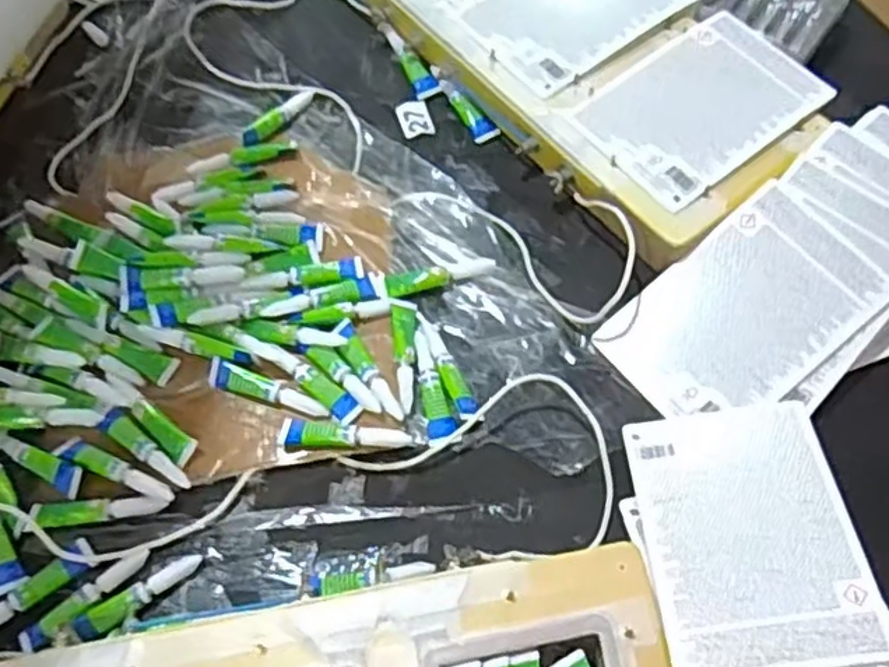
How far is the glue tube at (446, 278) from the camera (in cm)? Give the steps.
Edge pixels: (386, 290), (495, 264)
Physical size ~ 7.8 cm
Size in pixels = sqrt((495 - 386)**2 + (290 - 264)**2) = 112 px
Focal length ~ 820 px
Distance from the camera = focal length * physical size / size in pixels = 820 * 7.8 / 112 = 57.1 cm
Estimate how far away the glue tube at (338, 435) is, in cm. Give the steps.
Edge pixels: (278, 436), (412, 436)
Physical size ~ 8.4 cm
Size in pixels = 412 - 278 = 134 px
Distance from the camera = focal length * physical size / size in pixels = 820 * 8.4 / 134 = 51.4 cm
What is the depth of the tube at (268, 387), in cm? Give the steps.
Edge pixels: (209, 370), (329, 411)
Physical size ~ 8.1 cm
Size in pixels = sqrt((329 - 209)**2 + (411 - 370)**2) = 127 px
Distance from the camera = focal length * physical size / size in pixels = 820 * 8.1 / 127 = 52.3 cm
